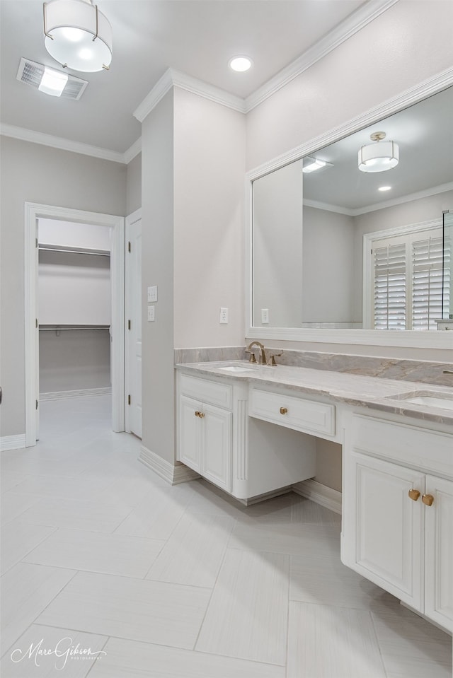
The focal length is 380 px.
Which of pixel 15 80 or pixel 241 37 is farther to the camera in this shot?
pixel 15 80

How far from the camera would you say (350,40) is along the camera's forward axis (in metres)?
2.11

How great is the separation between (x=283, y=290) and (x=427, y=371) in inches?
46.3

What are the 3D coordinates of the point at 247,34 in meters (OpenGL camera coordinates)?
(0.12, 1.76, -2.21)

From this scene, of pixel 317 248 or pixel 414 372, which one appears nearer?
pixel 414 372

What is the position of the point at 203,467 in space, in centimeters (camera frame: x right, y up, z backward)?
(-14, -80, -238)

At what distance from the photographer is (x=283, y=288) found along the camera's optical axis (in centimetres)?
271

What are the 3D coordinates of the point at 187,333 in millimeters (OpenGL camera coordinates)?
(-273, 40, -2697)

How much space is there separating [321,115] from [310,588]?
249 cm

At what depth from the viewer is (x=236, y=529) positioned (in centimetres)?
204

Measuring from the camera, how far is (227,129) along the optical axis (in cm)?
284

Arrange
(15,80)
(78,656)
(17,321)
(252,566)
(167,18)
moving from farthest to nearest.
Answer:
(17,321) > (15,80) > (167,18) > (252,566) > (78,656)

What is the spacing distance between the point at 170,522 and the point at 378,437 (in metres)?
1.33

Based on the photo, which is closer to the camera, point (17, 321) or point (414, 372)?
point (414, 372)

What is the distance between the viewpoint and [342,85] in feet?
7.07

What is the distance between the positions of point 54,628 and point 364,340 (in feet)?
6.15

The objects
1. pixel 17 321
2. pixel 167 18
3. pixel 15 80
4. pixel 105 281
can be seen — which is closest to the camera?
pixel 167 18

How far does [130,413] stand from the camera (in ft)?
12.6

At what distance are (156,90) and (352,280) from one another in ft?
6.44

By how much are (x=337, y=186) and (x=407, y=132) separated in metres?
0.47

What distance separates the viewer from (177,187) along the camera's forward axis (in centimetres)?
262

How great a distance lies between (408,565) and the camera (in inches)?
49.0

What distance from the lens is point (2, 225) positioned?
328cm
